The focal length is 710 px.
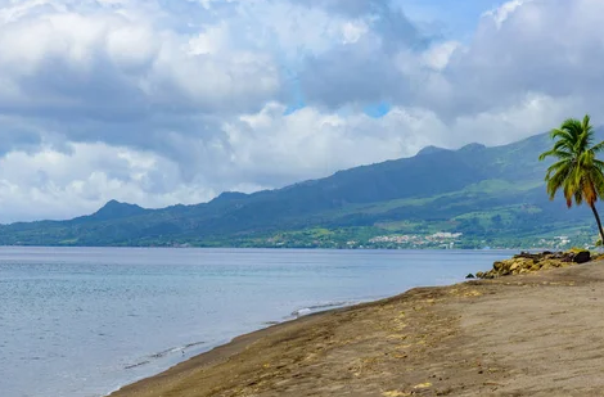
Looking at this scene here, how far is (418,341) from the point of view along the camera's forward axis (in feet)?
80.6

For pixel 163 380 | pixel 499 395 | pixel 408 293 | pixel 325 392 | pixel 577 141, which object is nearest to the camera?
pixel 499 395

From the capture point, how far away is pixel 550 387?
1480cm

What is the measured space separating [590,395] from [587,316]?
11.0 meters

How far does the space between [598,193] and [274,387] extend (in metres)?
63.2

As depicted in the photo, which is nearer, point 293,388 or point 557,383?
point 557,383

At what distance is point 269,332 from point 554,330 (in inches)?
1162

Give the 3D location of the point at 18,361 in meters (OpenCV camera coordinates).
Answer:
(-16.48, 9.49, 40.34)

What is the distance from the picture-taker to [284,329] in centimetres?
4680

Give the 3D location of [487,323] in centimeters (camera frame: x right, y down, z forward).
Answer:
(672, 452, 2576)

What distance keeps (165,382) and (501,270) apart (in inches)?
2056

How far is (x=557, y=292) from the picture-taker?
34.9 m

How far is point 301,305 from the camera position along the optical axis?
3077 inches

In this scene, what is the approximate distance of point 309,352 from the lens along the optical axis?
1105 inches

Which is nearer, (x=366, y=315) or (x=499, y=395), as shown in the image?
(x=499, y=395)

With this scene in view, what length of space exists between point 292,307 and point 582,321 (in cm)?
5369

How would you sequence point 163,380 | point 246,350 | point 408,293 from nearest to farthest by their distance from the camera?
point 163,380 → point 246,350 → point 408,293

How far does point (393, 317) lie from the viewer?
3430cm

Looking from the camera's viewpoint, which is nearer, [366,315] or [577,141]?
[366,315]

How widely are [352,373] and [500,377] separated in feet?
17.4

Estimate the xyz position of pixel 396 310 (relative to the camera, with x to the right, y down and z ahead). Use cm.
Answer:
(509, 605, 3826)

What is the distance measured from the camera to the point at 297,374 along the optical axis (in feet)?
74.8

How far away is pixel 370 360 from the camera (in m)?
22.4
